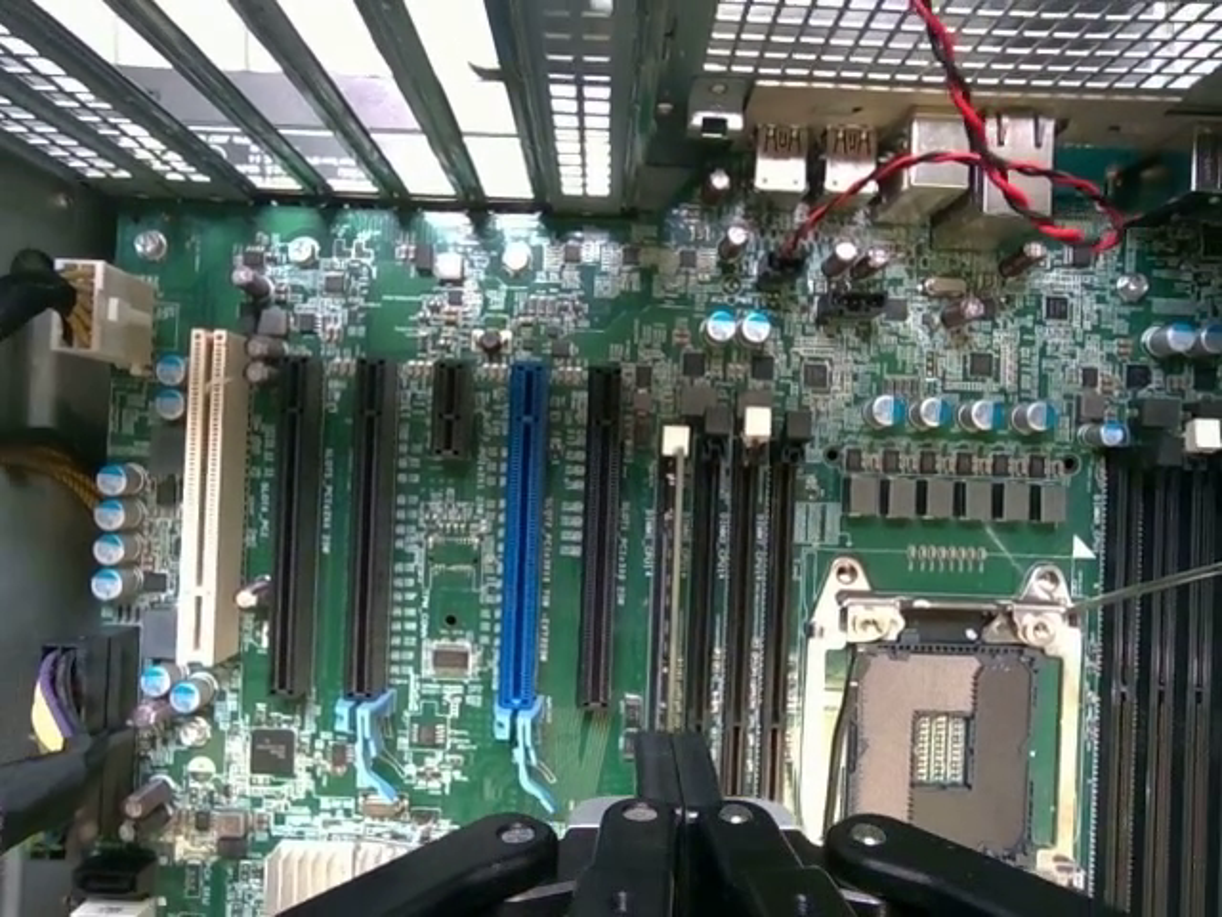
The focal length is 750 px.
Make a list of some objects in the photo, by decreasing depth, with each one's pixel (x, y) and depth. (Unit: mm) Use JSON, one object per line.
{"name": "green motherboard", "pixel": [550, 451], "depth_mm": 207}
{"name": "white plastic connector", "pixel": [296, 872], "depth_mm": 198}
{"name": "white plastic connector", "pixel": [214, 474], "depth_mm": 190}
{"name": "white plastic connector", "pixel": [1203, 436], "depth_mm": 188}
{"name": "white plastic connector", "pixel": [757, 421], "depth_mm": 187}
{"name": "white plastic connector", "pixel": [674, 440], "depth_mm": 186}
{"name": "white plastic connector", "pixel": [111, 318], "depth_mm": 185}

